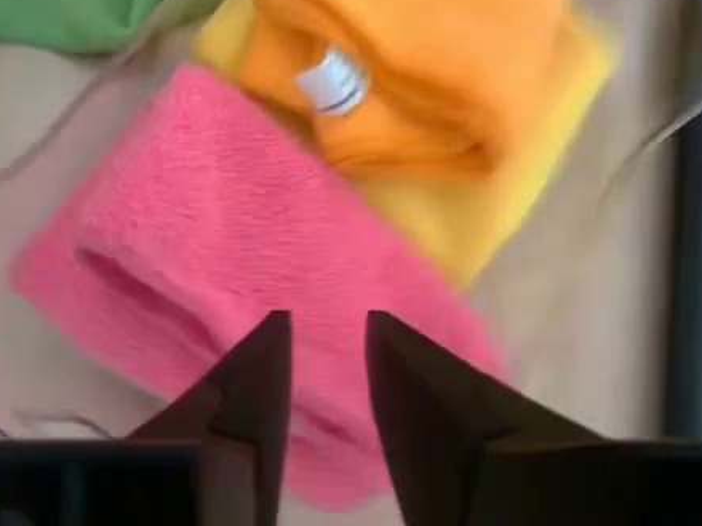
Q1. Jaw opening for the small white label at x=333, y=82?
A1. 20mm

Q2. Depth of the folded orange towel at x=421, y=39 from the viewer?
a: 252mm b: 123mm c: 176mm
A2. c

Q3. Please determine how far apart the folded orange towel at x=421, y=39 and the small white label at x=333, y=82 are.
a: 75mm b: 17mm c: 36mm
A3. c

